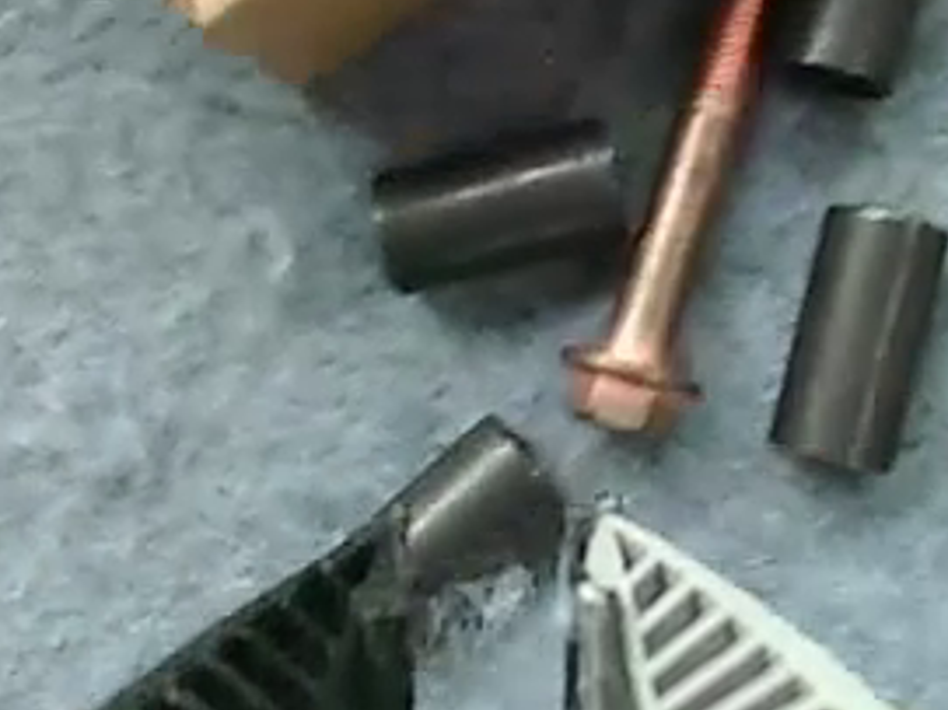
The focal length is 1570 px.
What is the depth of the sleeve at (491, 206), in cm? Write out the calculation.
Actual span: about 3.4 cm
Opposite edges: (377, 230), (620, 181)
Span in pixels = sqrt((620 - 377)^2 + (230 - 181)^2) = 248 px
Distance from the camera = focal length * actual span / span in pixels = 1570 * 3.4 / 248 = 21.5 cm
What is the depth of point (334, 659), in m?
0.11
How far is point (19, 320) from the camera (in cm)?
24.2
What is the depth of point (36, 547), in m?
0.24
